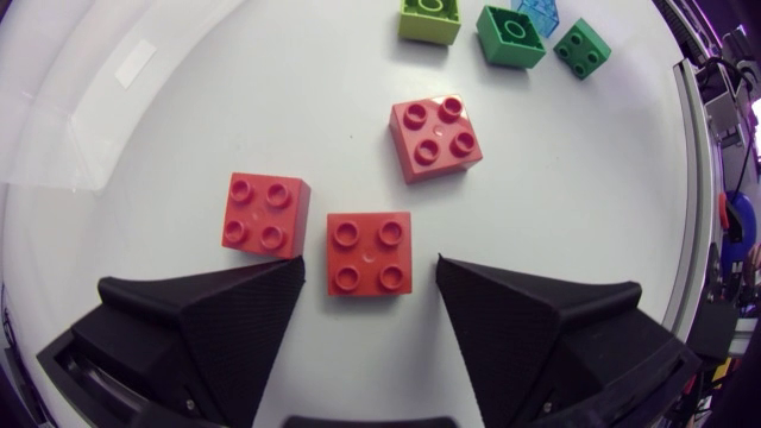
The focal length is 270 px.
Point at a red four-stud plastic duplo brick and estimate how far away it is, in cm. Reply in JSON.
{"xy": [369, 235], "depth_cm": 10.0}
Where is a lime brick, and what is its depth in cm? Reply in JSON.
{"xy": [429, 17], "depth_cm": 11.1}
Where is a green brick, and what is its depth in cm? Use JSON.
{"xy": [511, 43], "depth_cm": 11.1}
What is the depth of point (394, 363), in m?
0.11
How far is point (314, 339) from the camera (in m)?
0.11
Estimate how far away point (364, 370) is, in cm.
10.6
